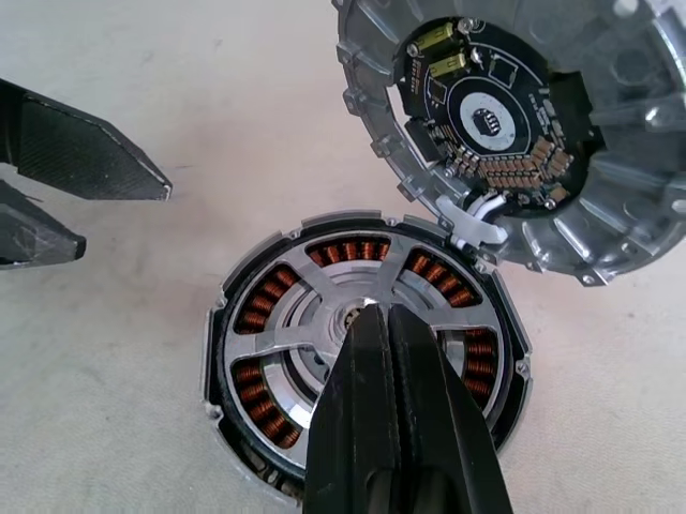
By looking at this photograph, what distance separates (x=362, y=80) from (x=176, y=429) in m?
0.116

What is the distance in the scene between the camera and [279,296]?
129 mm

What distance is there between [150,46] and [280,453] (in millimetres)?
298

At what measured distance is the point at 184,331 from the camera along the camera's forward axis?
15.0 cm

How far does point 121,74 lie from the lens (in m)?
0.269

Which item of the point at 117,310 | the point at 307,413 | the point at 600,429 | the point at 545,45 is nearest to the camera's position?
the point at 545,45

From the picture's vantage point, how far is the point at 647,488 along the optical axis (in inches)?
4.54

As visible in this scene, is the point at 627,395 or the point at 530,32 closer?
the point at 530,32

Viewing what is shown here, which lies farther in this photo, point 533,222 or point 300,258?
point 300,258

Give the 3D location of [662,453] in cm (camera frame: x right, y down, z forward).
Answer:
(9.4, 5.8, 12.1)

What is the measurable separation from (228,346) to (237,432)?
22 millimetres

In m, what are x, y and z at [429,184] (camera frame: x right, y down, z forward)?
(0.027, -0.021, 0.127)

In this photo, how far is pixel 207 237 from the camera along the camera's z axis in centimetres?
17.8

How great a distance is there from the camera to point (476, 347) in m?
0.116

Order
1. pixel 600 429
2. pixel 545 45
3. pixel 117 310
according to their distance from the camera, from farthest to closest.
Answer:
pixel 117 310
pixel 600 429
pixel 545 45

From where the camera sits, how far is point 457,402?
0.218 feet

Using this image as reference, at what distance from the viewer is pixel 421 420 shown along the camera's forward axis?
63 mm

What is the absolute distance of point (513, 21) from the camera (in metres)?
0.069

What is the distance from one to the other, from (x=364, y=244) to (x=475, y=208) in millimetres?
37

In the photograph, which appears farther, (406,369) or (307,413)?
(307,413)

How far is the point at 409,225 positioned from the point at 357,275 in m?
0.022

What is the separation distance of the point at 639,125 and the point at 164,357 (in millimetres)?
143

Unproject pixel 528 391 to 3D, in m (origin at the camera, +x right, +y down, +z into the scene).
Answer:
(0.045, 0.033, 0.100)
